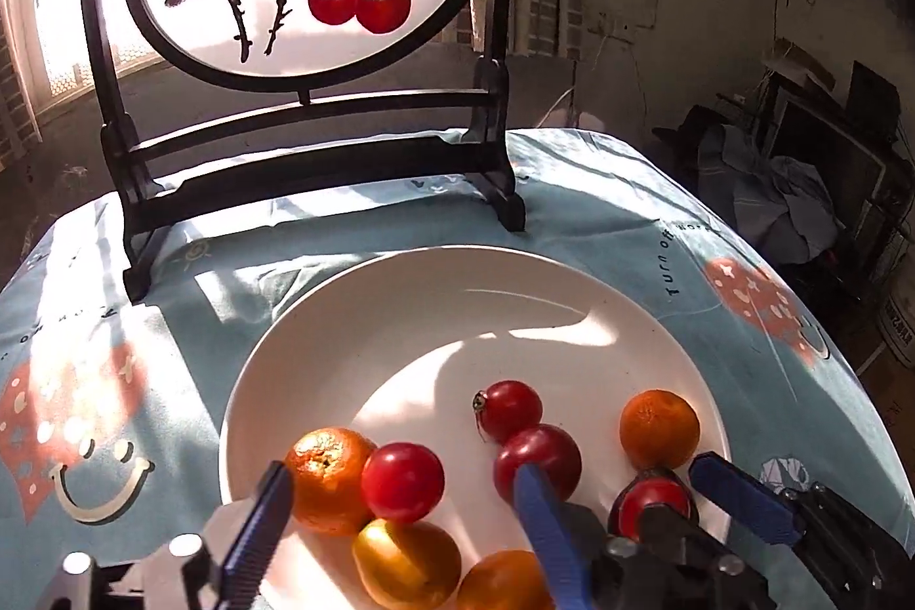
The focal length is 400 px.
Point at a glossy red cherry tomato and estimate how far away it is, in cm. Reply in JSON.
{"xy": [404, 479], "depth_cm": 12.1}
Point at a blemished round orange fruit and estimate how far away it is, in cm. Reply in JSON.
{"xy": [659, 429], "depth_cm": 16.4}
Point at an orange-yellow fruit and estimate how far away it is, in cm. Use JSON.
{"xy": [506, 604], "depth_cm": 11.6}
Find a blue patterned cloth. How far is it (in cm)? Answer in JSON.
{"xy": [83, 382], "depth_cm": 22.2}
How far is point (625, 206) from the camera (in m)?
0.354
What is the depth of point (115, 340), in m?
0.249
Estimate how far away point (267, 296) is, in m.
0.270
